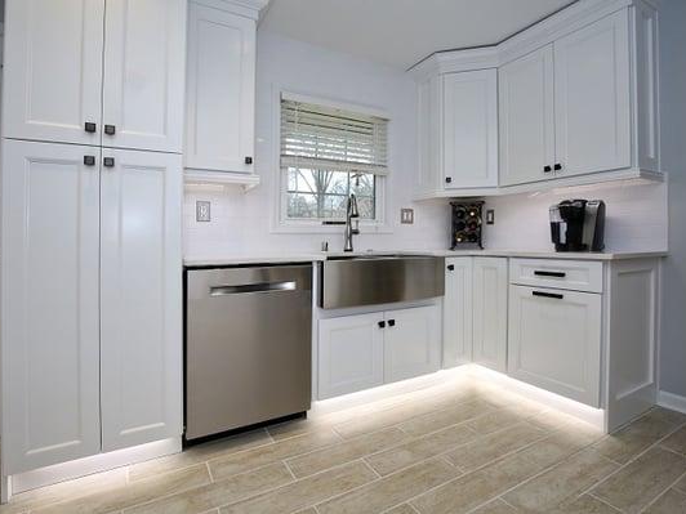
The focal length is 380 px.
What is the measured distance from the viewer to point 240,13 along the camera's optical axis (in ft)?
6.94

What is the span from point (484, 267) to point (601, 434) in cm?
116

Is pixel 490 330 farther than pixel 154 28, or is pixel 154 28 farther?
pixel 490 330

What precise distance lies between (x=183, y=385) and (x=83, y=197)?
3.06 feet

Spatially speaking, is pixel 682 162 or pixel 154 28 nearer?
pixel 154 28

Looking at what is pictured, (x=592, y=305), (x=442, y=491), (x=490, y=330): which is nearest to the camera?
(x=442, y=491)

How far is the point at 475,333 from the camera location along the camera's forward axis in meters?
2.69

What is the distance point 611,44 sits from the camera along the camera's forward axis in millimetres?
2143

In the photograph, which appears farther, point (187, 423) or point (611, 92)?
point (611, 92)

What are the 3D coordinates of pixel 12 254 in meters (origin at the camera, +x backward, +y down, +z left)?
(-1.46, -0.01, 1.27)

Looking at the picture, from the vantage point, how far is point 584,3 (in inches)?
87.2

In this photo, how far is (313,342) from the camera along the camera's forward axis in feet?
7.02

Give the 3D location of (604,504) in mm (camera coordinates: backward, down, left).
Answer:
(-1439, 955, -1009)

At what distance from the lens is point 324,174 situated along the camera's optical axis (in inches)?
113

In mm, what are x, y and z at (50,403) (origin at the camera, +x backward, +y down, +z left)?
(-1530, 593, 1179)

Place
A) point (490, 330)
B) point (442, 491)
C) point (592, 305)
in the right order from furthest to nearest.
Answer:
point (490, 330)
point (592, 305)
point (442, 491)

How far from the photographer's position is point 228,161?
2.13 metres

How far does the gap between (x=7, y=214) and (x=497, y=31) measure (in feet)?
9.70

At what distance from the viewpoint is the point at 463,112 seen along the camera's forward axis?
2870 mm

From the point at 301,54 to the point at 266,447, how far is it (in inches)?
100

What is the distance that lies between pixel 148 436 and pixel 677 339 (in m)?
2.95

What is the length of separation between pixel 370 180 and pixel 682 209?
201 centimetres

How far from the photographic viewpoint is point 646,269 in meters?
2.20
